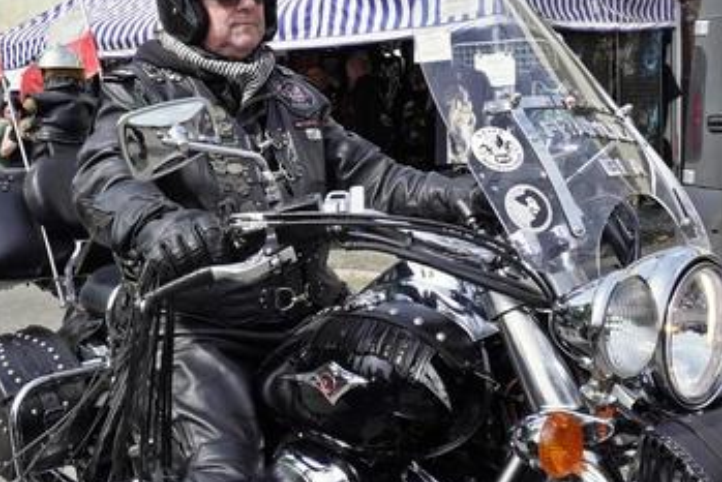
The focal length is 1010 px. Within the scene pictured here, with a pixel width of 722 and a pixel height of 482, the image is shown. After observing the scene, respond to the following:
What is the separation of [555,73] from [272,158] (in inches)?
28.9

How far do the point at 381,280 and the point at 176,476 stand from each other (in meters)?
0.70

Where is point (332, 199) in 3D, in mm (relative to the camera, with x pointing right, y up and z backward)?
(-63, 88, -2158)

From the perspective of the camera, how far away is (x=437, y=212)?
2577 millimetres

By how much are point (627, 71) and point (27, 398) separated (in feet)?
28.6

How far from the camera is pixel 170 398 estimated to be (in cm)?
235

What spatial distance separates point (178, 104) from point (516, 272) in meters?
0.70

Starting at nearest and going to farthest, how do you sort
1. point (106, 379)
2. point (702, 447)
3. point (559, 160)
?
point (702, 447)
point (559, 160)
point (106, 379)

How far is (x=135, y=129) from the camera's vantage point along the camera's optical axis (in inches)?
72.8

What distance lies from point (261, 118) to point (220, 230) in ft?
2.56

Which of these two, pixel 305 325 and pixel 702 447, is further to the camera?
pixel 305 325

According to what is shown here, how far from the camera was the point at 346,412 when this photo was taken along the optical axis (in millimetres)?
2051

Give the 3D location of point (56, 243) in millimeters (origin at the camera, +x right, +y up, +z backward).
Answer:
(-1099, -9, -3555)

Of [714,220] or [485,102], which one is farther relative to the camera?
[714,220]

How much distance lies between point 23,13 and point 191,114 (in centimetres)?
1538

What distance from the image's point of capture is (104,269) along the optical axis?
330 centimetres

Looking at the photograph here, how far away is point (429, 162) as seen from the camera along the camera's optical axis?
11.4 meters

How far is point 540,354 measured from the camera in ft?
6.06

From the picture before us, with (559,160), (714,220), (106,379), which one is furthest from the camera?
(714,220)

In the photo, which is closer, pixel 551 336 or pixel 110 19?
pixel 551 336

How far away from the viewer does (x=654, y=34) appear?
1055 centimetres

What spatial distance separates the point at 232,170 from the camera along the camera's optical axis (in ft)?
7.68

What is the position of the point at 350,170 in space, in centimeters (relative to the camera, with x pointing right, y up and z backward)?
(-3, 20, -294)
